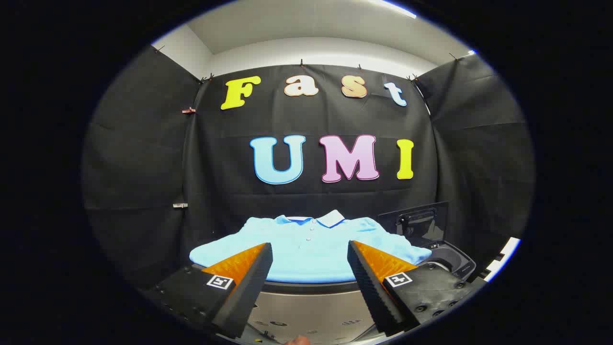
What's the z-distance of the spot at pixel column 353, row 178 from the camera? Depth: 90.6 cm.
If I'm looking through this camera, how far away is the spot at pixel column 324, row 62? Its depth is about 96.5 cm.
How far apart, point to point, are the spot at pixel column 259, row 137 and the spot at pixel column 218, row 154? It comes to 30.6 cm.
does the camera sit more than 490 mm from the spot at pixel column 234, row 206 yes
